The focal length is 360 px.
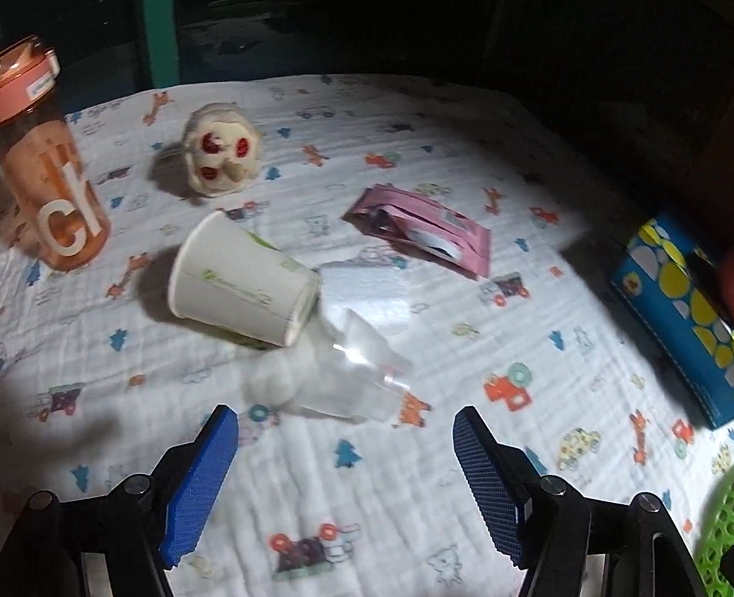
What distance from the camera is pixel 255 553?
0.16 meters

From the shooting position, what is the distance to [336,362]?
0.789 ft

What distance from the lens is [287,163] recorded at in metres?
0.37

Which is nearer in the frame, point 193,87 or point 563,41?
point 193,87

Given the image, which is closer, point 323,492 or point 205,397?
point 323,492

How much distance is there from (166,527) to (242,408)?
0.16 meters

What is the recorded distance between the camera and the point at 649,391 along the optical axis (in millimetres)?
257

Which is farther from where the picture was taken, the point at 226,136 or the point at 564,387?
the point at 226,136

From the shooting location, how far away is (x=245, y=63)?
422 millimetres

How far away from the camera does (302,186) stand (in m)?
0.35

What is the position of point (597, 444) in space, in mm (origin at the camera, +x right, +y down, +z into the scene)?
(181, 110, 224)

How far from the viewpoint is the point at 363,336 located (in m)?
0.23

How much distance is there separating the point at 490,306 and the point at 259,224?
212 mm

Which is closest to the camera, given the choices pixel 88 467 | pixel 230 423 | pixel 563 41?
pixel 230 423

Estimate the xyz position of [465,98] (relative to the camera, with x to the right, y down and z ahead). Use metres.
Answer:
(0.175, -0.349, 0.551)

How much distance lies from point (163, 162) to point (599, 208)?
1.865 ft

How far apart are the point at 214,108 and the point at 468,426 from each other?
333 mm

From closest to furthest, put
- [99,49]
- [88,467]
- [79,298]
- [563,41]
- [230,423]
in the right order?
1. [230,423]
2. [88,467]
3. [79,298]
4. [99,49]
5. [563,41]

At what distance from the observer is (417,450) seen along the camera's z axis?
0.698 feet

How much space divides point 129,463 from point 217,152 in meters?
0.26

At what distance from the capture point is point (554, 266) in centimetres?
33.4

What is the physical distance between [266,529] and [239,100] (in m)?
0.49

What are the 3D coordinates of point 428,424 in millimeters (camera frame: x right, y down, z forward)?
(41, 81, 224)
